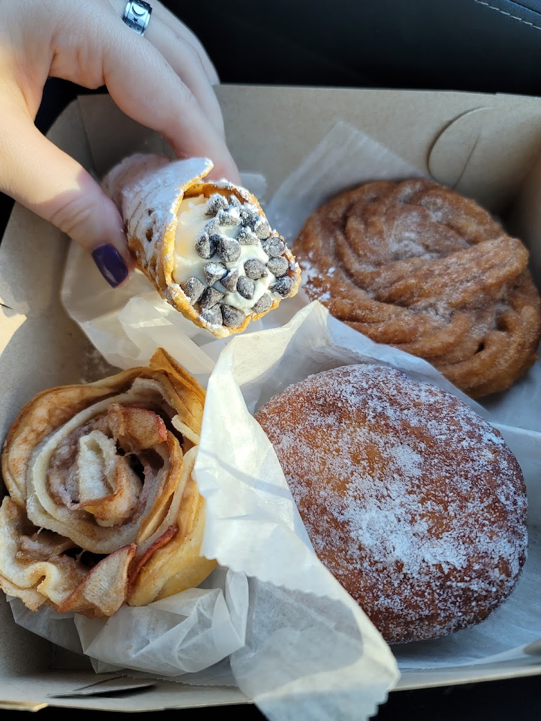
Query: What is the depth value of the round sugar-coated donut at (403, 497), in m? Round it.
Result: Close to 0.26 metres.
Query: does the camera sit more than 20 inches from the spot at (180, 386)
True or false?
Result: False
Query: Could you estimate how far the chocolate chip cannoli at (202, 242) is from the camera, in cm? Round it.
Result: Close to 25 centimetres.
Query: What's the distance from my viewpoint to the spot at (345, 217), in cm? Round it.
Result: 36 centimetres.
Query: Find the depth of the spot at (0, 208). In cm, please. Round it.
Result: Approximately 31 centimetres.
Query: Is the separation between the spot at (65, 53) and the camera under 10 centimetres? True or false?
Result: False
